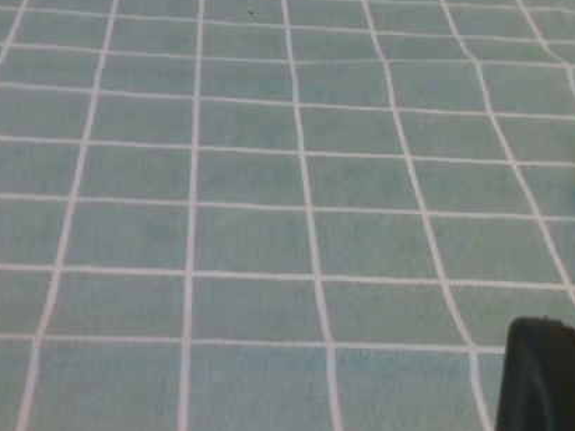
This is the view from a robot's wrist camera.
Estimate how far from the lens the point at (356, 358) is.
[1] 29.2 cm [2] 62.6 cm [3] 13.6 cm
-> [1]
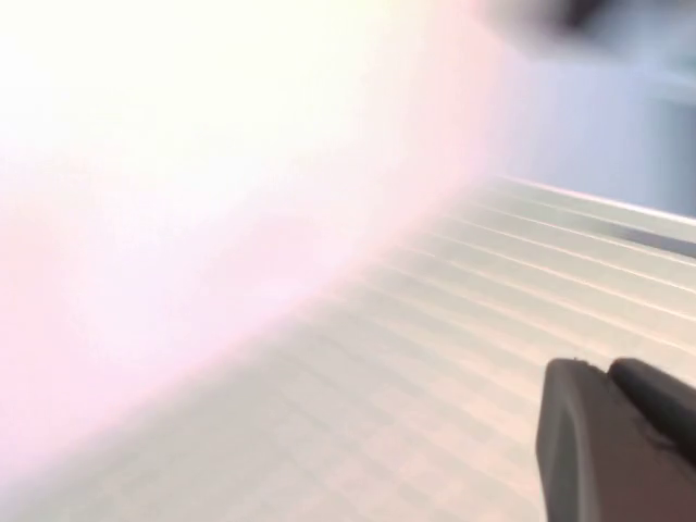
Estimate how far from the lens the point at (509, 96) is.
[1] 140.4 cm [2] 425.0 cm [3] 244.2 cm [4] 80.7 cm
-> [4]
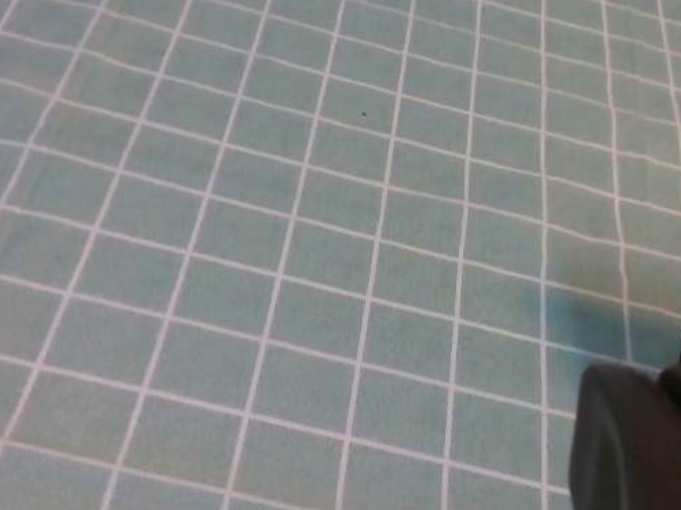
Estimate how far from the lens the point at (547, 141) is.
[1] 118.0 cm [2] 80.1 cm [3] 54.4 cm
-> [3]
